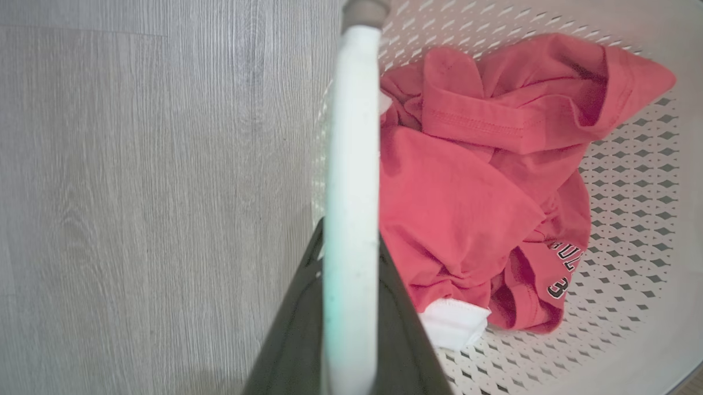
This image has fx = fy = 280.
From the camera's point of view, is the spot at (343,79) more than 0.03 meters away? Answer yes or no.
yes

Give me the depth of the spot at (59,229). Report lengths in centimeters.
33 centimeters

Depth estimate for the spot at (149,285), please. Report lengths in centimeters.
36 centimeters

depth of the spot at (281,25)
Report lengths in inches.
15 inches

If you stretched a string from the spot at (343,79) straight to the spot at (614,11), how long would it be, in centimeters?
18 centimeters

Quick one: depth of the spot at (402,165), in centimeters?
17 centimeters

